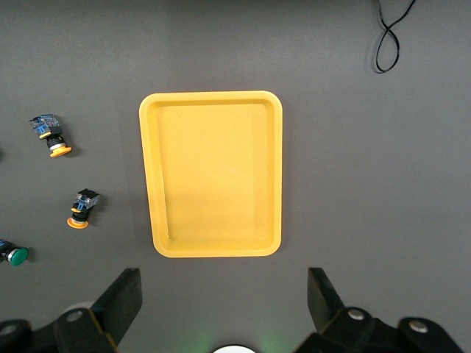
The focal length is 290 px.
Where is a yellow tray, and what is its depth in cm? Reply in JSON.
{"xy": [214, 173], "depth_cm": 58.1}
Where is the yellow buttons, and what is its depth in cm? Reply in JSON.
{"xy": [50, 137], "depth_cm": 54.3}
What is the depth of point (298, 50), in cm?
52.4
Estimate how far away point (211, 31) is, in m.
0.519
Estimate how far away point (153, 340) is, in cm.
68.9
